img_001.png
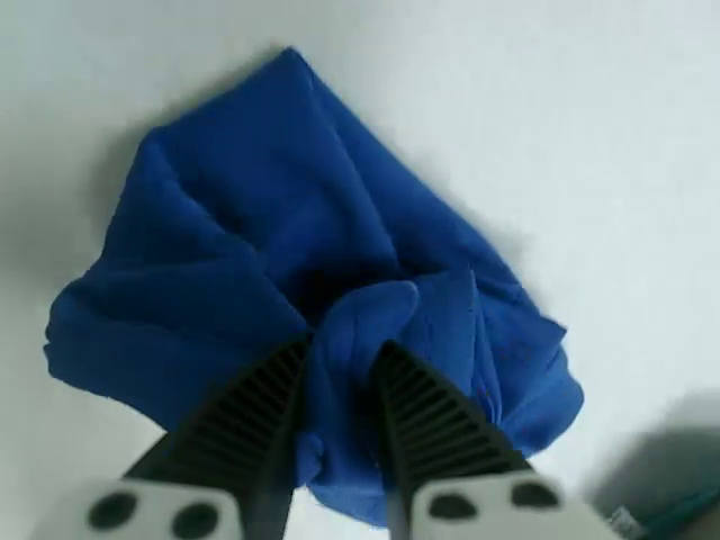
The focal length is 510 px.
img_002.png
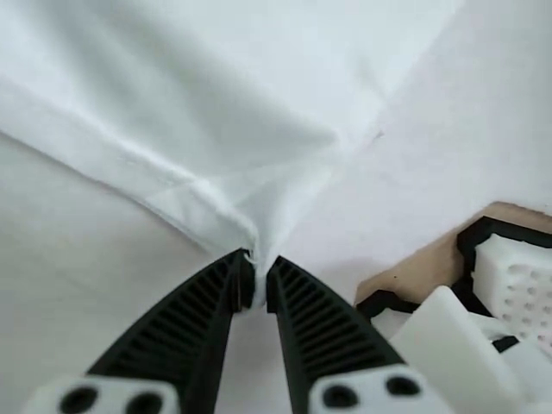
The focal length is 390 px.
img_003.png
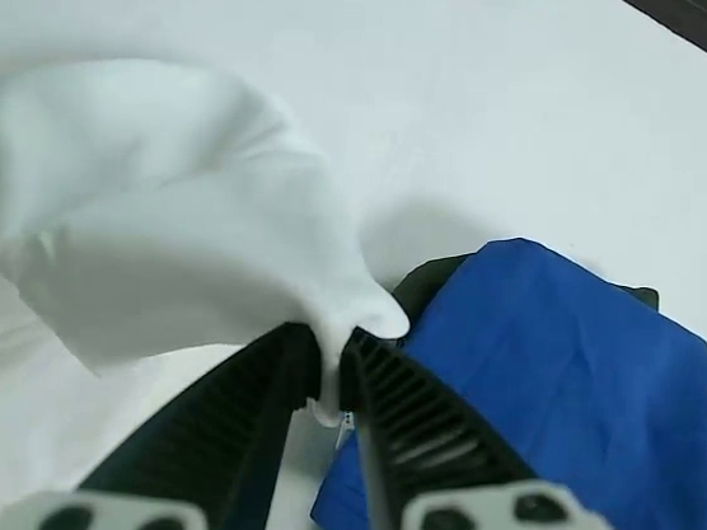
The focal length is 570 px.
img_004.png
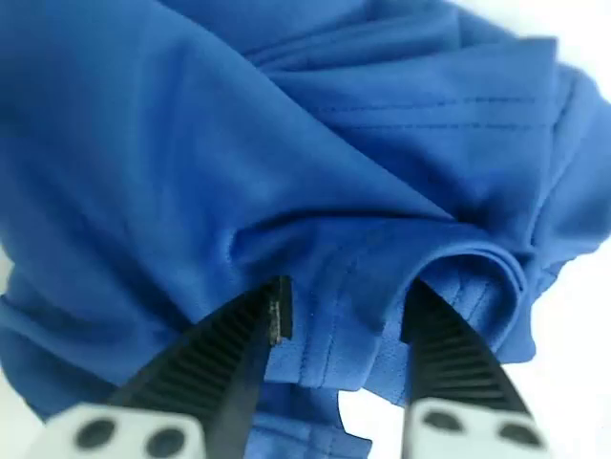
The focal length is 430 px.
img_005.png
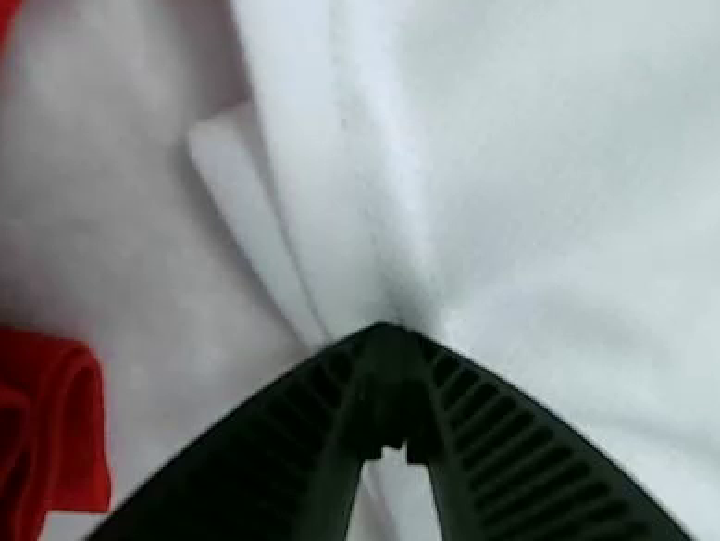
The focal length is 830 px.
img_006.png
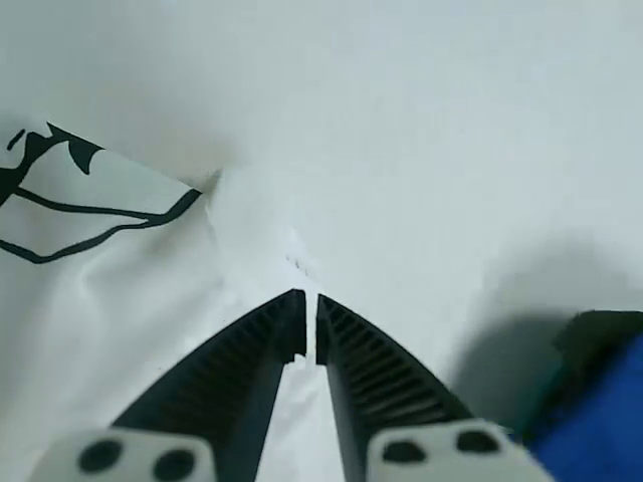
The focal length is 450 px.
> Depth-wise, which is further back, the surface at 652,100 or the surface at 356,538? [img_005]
surface at 356,538
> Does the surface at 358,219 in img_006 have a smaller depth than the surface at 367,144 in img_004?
No.
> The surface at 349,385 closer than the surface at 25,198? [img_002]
Yes.
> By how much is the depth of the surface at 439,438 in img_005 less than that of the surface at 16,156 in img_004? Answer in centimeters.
2.2
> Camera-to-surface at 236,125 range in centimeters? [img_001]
16.0
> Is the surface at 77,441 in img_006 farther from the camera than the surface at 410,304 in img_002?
No.
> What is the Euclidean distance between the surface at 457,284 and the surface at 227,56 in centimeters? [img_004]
9.2
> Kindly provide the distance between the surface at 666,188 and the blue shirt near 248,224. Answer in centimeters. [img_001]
14.9
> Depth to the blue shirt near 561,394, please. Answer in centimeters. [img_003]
23.6
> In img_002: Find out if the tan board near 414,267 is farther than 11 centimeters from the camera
Yes.
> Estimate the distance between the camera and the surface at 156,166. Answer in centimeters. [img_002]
13.9
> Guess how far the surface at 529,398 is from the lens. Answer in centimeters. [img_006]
22.9
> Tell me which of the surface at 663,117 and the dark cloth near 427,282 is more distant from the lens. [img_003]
surface at 663,117
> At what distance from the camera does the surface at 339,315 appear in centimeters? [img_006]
12.2
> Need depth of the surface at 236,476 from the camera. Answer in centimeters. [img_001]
8.2
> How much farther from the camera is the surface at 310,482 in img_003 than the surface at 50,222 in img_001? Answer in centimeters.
6.7
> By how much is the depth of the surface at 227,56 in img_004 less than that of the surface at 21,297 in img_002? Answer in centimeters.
4.4
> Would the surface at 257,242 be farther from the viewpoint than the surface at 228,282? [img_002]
Yes.
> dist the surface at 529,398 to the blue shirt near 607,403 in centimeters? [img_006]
5.4
